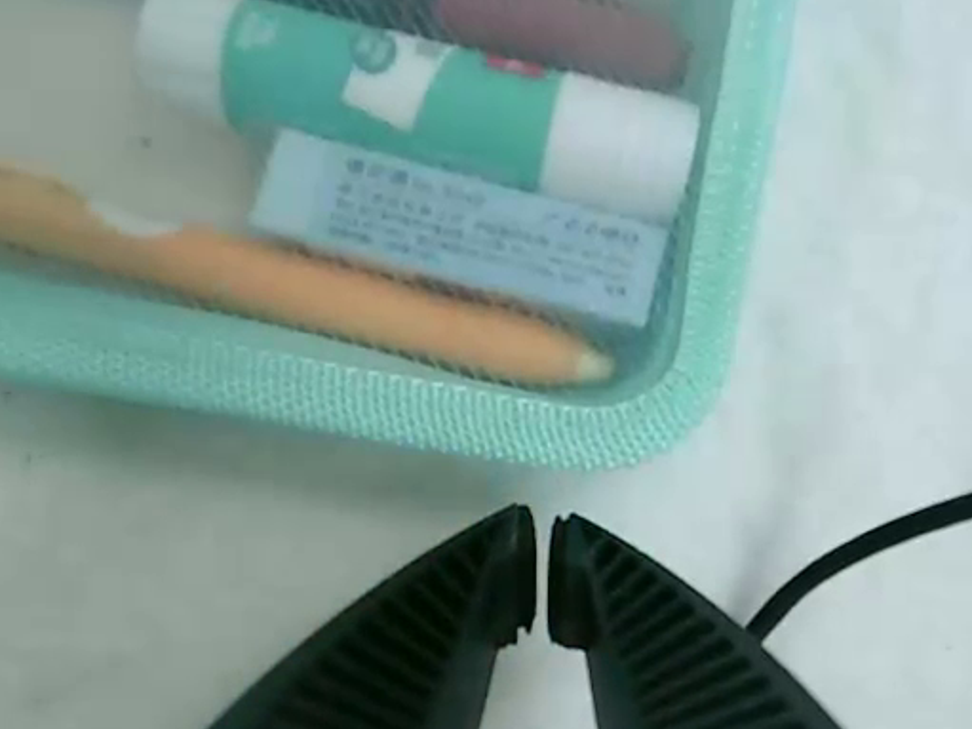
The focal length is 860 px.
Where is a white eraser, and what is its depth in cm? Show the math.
Location: (465, 223)
Edge pixels: (265, 181), (654, 280)
Size in the image = √((654 - 265)² + (280 - 181)²) = 401 px
True size ≈ 7.6 cm
Distance = focal length · true size / size in the image = 860 · 7.6 / 401 = 16.3 cm
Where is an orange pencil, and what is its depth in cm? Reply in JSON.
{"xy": [312, 301], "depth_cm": 15.7}
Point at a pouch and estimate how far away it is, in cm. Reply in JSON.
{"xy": [350, 377], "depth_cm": 14.2}
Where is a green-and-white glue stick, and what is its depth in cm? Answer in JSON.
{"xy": [427, 92], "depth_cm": 15.9}
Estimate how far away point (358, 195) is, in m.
0.164
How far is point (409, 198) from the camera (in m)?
0.164
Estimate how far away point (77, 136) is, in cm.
17.5
